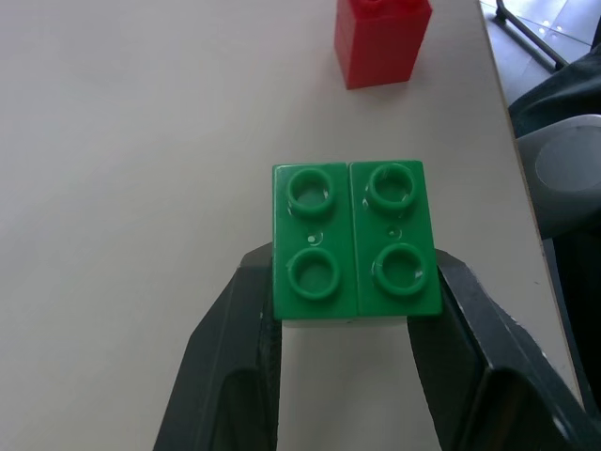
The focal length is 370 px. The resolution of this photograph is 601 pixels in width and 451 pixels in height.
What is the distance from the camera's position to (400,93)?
0.533 ft

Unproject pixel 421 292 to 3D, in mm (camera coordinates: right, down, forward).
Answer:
(23, 13, 72)

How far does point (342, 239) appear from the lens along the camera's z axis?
7.7cm

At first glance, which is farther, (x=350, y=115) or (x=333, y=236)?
(x=350, y=115)

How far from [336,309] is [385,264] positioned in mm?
13

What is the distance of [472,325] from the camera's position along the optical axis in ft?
0.209

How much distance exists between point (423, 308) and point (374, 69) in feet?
0.395

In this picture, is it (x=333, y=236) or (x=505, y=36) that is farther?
(x=505, y=36)

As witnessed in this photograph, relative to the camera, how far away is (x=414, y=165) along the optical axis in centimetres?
8.1

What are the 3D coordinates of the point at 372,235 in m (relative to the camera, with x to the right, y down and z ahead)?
(0.015, 0.002, 0.077)

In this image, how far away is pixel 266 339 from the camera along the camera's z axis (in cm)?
6.7

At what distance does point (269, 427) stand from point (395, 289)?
0.034 m

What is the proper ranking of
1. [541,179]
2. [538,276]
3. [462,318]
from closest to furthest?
[462,318] < [538,276] < [541,179]

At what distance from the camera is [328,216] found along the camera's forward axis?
0.079 m

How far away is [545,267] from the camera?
0.129 meters

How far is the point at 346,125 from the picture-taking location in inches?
6.26

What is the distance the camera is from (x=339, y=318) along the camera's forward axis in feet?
0.239

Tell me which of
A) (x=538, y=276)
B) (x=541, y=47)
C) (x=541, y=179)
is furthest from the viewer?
(x=541, y=47)

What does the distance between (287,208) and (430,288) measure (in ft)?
0.110

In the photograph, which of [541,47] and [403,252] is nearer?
[403,252]

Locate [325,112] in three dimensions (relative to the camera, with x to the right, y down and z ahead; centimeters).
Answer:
(1.1, -5.0, 16.3)

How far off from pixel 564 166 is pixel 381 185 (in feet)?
1.008
